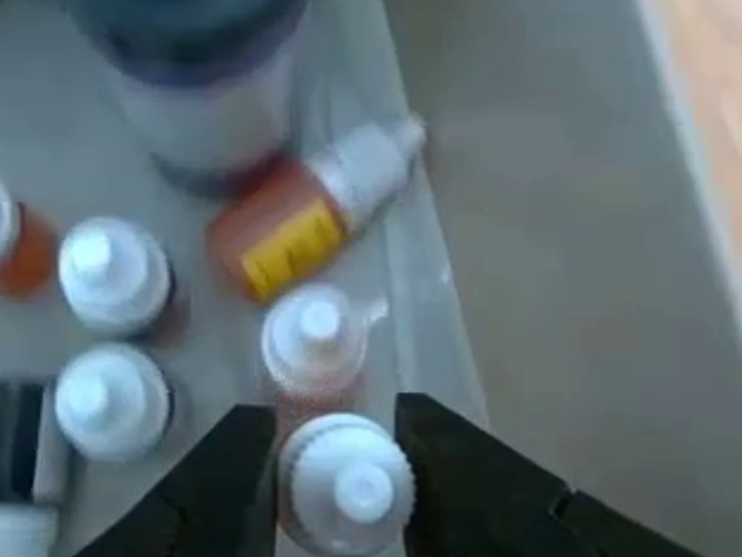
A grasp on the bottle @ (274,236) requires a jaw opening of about 0.017 m.
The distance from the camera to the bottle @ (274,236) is 0.145 m.
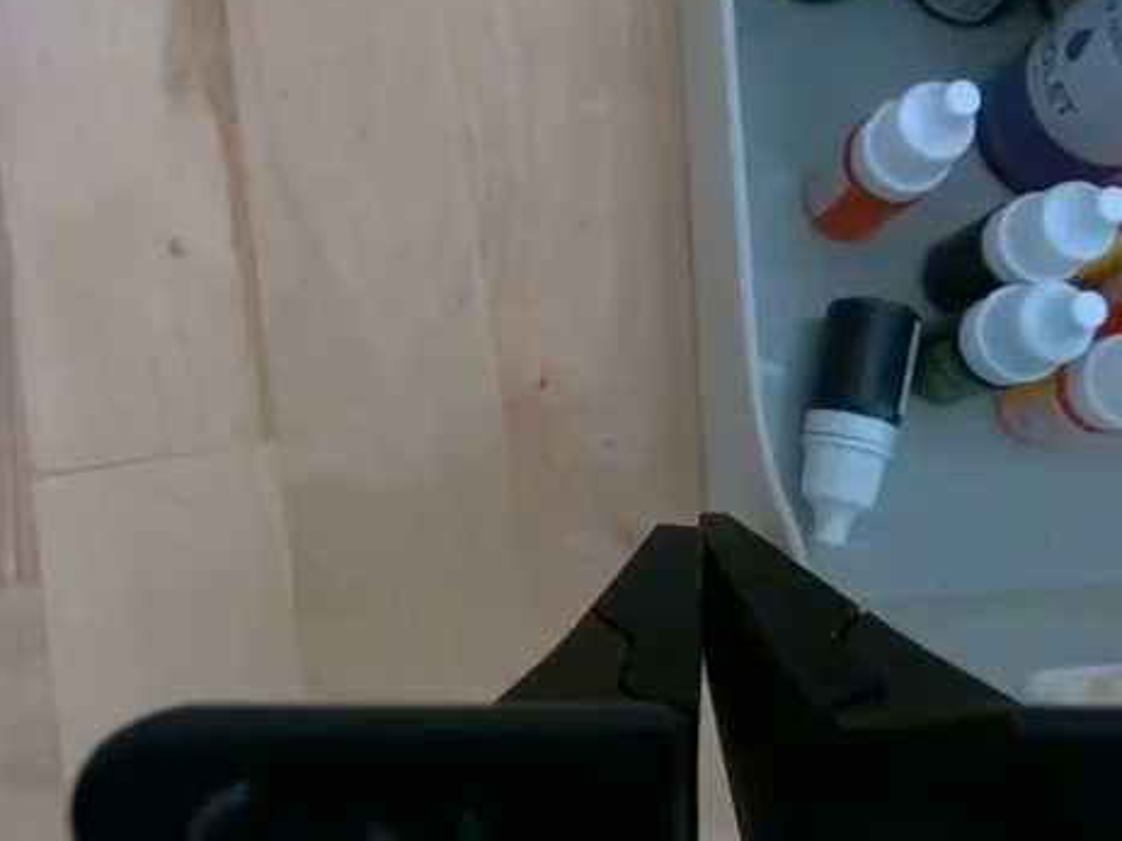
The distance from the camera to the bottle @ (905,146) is 0.149 m.
